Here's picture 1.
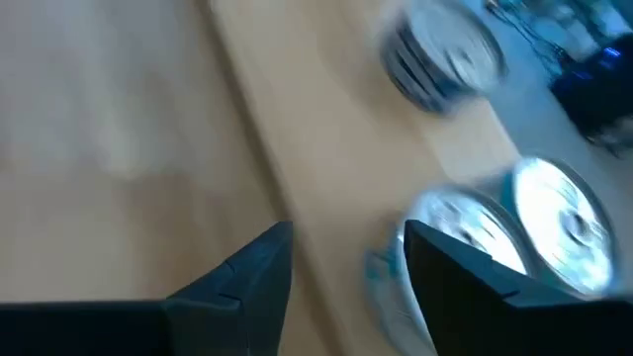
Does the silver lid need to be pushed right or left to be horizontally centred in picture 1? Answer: left
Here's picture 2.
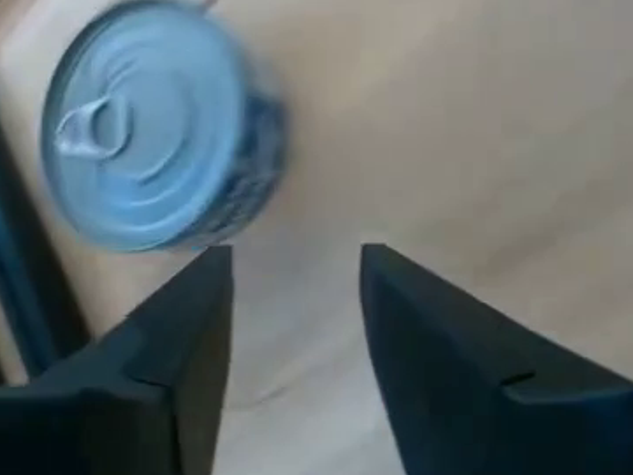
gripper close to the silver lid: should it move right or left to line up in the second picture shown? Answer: left
